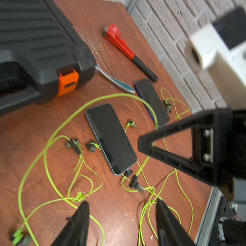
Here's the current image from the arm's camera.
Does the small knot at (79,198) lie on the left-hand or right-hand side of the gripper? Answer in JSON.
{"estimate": "left"}

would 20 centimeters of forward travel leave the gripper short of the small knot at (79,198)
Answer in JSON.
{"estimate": false}

